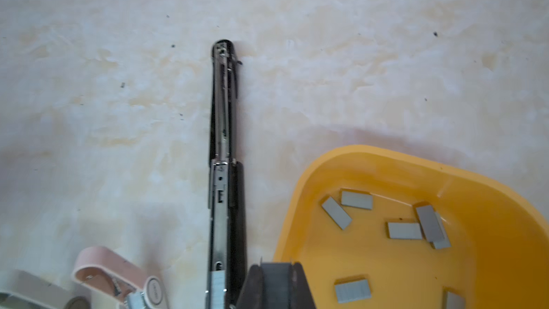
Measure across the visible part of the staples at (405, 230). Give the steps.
Physical size ≈ 2.7 cm
Edge pixels: (388, 230), (421, 231)
Size in the image = √((421 − 388)² + (231 − 230)²) = 33 px
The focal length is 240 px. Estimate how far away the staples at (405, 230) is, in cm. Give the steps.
Distance = focal length × physical size / size in the image = 240 × 2.7 / 33 = 19.6 cm
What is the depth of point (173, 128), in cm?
27.7
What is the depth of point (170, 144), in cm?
27.0
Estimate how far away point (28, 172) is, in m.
0.282
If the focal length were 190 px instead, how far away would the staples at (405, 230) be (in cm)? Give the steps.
Distance = focal length × physical size / size in the image = 190 × 2.7 / 33 = 15.5 cm
